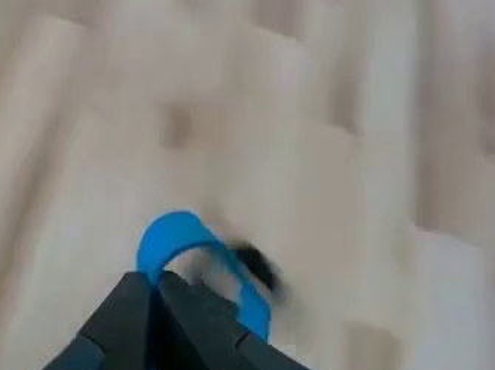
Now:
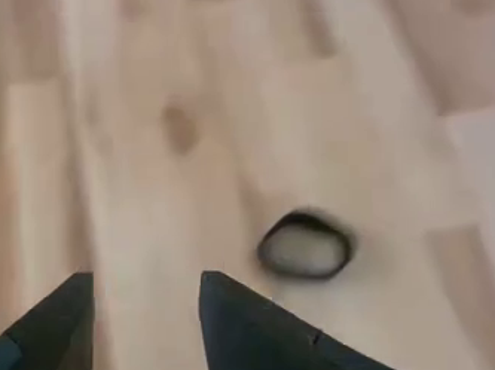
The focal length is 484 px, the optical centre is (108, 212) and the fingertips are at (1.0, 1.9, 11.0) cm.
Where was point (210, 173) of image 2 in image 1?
[186, 175]
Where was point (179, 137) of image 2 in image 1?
[174, 131]
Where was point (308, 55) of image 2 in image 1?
[325, 120]
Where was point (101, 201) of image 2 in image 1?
[73, 155]
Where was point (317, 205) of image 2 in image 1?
[267, 249]
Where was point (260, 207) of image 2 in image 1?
[216, 226]
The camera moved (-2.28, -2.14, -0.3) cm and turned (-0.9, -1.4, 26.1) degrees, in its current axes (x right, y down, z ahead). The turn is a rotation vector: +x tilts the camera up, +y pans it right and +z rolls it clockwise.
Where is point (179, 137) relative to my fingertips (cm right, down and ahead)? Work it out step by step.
In image 1: (174, 131)
Lens distortion: small
Without the rotation = (174, 131) rotated by (0.9, 1.4, -26.1) degrees = (142, 100)
Parallax in x = 142 - 179 = -37 px
Pixels from centre = 142 - 108 = 34 px
Depth = (focal length × move right - pixels from centre × move ahead) / parallax = (484 × (-2.28) - 34 × (-0.3)) / (-37) = (-1103.52 - (-10.2)) / (-37) = -1093.32 / (-37) = 29.5 cm
Right of the camera = (x - centre x) × depth / focal length = (179 - 108) × 29.5 / 484 = 4.3 cm
Down from the camera = (y - centre y) × depth / focal length = (137 - 212) × 29.5 / 484 = -4.6 cm
Offset = (right, down, depth) - fingertips = (4.3, -4.6, 29.5) - (1.0, 1.9, 11.0) = (3.3, -6.5, 18.5) cm
Between the fingers? no
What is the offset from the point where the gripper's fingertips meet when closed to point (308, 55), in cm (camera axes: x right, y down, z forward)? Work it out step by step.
In image 1: (325, 120)
Lens distortion: small
Without the rotation = (325, 120) rotated by (0.9, 1.4, -26.1) degrees = (274, 21)
Parallax in x = 274 - 308 = -34 px
Pixels from centre = 274 - 108 = 166 px
Depth = (focal length × move right - pixels from centre × move ahead) / parallax = (484 × (-2.28) - 166 × (-0.3)) / (-34) = (-1103.52 - (-49.8)) / (-34) = -1053.72 / (-34) = 31.0 cm
Right of the camera ≈ 12.9 cm
Down from the camera ≈ -10.1 cm
Offset = (right, down, depth) - fingertips = (12.9, -10.1, 31.0) - (1.0, 1.9, 11.0) = (11.9, -12.0, 20.0) cm
Between the fingers? no
